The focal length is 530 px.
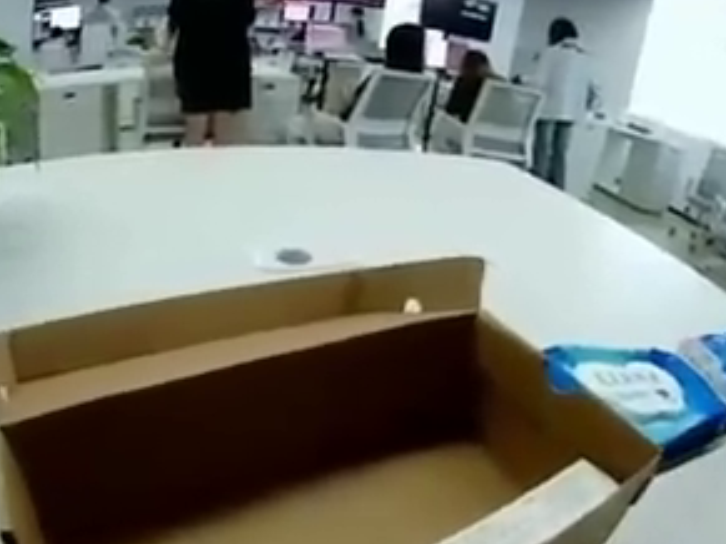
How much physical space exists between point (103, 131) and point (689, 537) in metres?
3.272

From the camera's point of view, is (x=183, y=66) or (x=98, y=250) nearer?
(x=98, y=250)

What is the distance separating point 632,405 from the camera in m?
0.356

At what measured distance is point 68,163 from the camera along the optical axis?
0.925 meters

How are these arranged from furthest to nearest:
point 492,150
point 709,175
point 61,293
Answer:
point 709,175
point 492,150
point 61,293

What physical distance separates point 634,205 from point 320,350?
15.320ft

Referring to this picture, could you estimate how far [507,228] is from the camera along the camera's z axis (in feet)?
2.614

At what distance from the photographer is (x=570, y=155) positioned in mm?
3747

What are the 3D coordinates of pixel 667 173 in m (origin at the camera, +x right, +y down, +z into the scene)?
(2.648, -0.983, 4.070)

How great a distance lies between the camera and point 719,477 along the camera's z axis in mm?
331

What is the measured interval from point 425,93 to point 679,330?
2.386 metres

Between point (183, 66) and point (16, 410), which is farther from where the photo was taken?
point (183, 66)

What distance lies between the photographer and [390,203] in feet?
2.703

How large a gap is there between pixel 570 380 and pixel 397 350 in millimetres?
103

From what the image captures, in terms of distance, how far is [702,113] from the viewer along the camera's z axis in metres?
4.261

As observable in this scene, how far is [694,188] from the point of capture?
153.63 inches

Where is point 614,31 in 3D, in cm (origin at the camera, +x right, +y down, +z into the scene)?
(278.8, -289.8, 512.4)

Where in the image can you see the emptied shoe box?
(290, 487)
